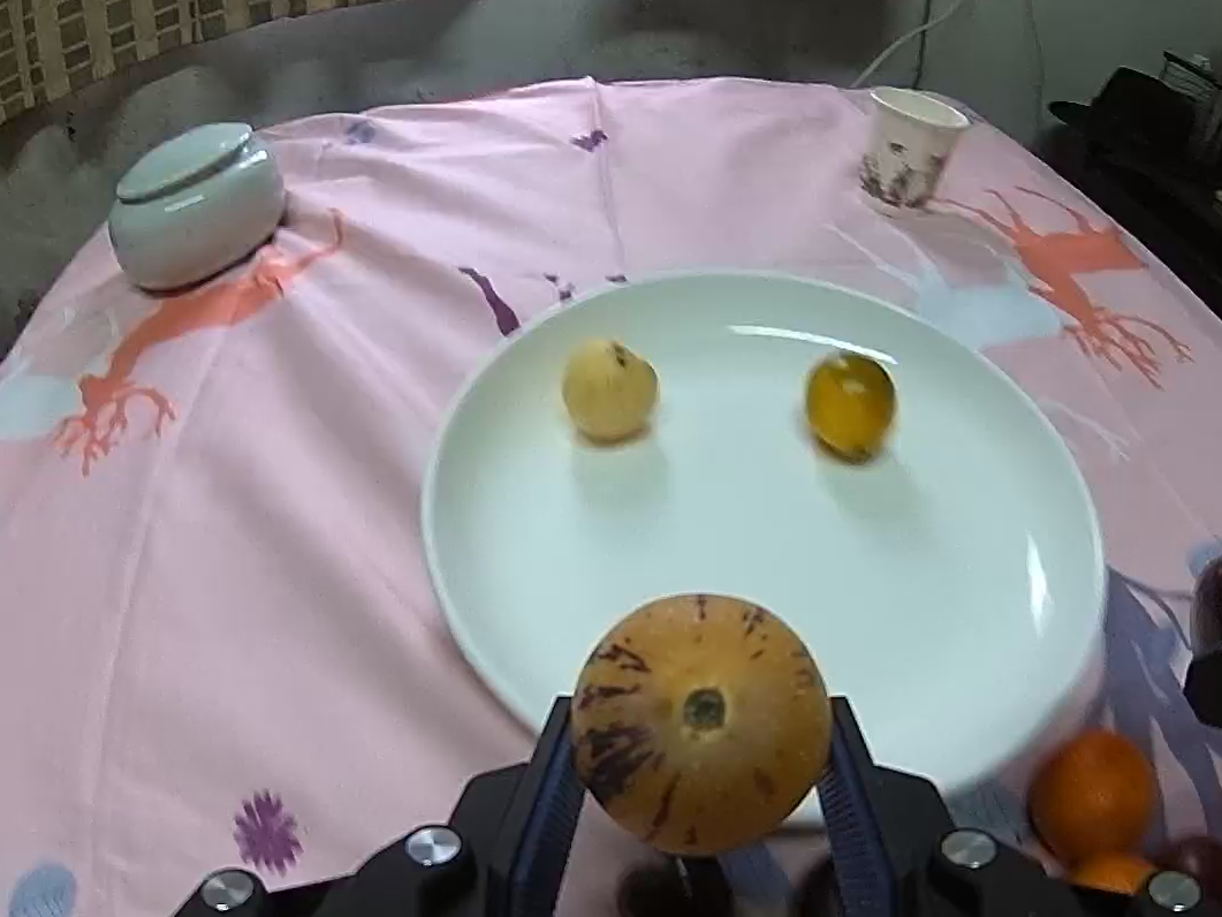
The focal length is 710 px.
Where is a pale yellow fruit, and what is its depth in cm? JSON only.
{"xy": [607, 389], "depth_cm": 26.5}
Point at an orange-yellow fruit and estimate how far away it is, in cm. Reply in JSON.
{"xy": [850, 402], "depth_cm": 27.4}
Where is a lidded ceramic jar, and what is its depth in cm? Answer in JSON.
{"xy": [198, 205], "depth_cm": 33.6}
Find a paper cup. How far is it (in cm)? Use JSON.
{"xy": [912, 146], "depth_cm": 41.1}
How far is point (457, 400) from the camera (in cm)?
25.8
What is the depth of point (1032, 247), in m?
0.437
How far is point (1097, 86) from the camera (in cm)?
105.4
